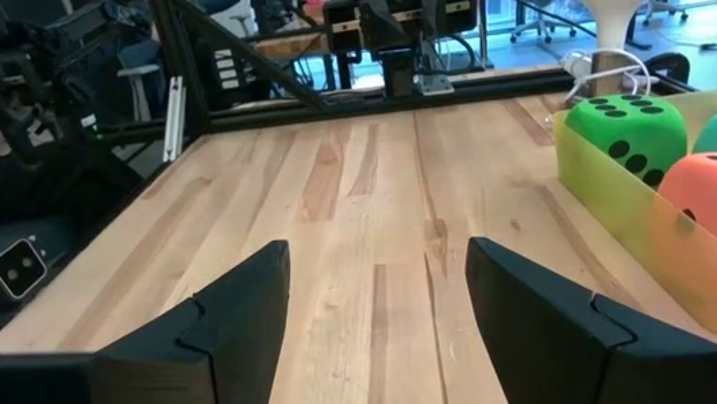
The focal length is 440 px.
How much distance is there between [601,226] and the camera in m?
0.38

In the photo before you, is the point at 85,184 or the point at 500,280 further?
the point at 85,184

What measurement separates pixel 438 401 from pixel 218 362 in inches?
8.90

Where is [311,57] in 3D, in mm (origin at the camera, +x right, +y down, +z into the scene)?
(-190, -578, 1747)

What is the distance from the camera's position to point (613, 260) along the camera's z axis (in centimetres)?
34.2

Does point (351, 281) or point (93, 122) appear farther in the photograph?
point (93, 122)

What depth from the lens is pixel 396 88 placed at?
2.382 feet

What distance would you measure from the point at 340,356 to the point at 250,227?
0.21m

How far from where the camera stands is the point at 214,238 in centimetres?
45.4

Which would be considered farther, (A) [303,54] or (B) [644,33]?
(B) [644,33]

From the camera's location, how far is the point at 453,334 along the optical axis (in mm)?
299

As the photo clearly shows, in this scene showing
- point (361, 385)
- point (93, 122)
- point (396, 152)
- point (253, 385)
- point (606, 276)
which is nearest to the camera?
point (253, 385)

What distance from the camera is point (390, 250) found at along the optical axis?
394mm

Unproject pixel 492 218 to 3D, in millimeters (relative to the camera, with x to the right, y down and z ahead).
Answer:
(124, 15, 415)

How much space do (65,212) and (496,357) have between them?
4.712ft

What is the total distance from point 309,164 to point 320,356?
1.089ft

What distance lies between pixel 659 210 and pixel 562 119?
0.528 ft

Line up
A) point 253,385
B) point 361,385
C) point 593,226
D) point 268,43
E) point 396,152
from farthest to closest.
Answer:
1. point 268,43
2. point 396,152
3. point 593,226
4. point 361,385
5. point 253,385

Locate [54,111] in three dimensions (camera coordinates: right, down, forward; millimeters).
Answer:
(-529, -157, 743)

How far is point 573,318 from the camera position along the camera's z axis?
0.224ft

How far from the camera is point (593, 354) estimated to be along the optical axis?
0.06 metres

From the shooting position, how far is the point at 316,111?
2.444ft

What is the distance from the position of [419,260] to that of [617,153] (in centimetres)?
19.4
